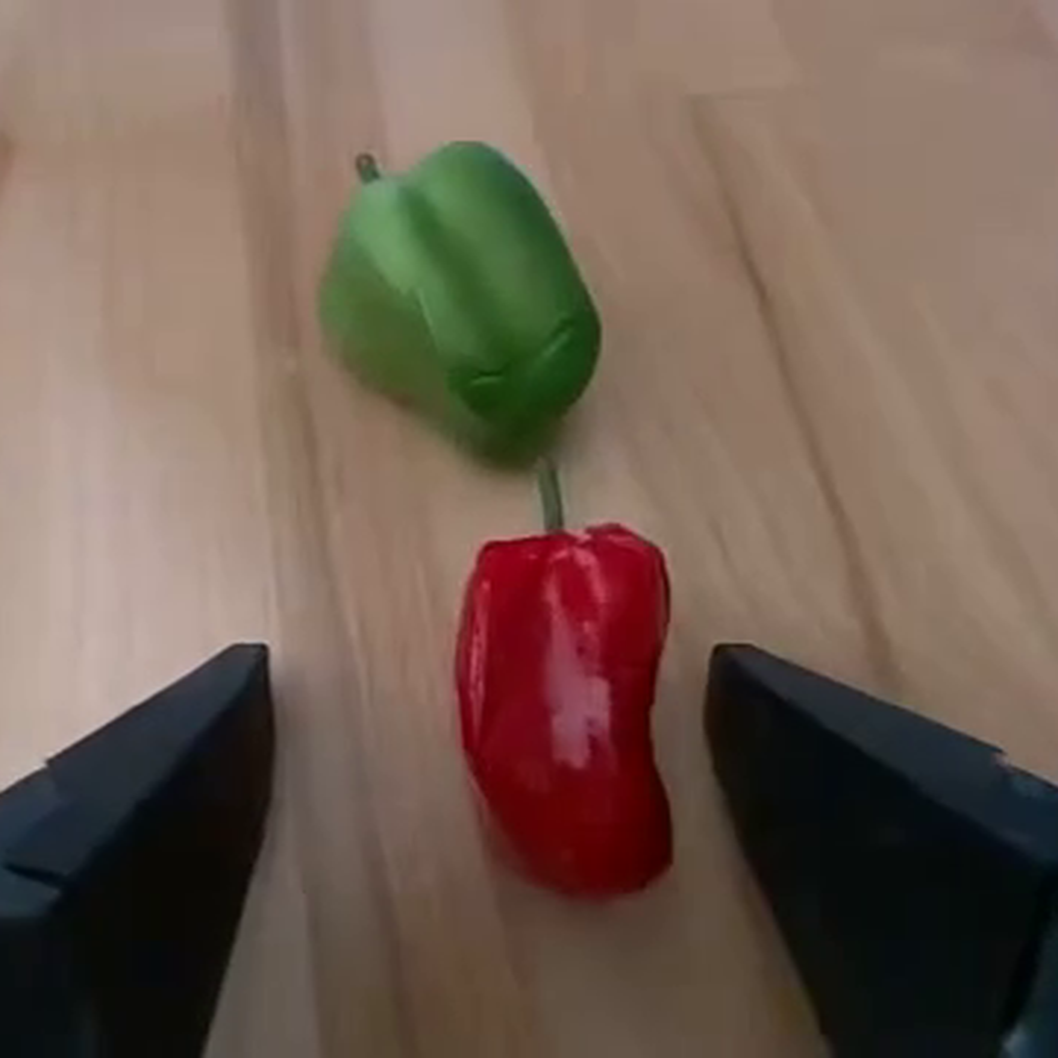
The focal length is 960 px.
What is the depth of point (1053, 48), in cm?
16.2
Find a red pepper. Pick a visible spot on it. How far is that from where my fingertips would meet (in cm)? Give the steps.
Where the fingertips would meet: pixel (493, 706), depth ≈ 11.0 cm
Red pepper: pixel (568, 589), depth ≈ 9.1 cm
Ahead = object depth - fingertip depth = 9.1 - 11.0 = -1.9 cm
Right of the fingertips ≈ 0.5 cm
Down from the fingertips ≈ -1.4 cm
Distance = √(ahead² + right² + down²) = √((-1.9)² + 0.5² + (-1.4)²) = 2.4 cm
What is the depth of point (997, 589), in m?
0.119
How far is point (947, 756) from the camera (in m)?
0.076
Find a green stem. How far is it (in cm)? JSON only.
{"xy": [551, 471], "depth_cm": 12.2}
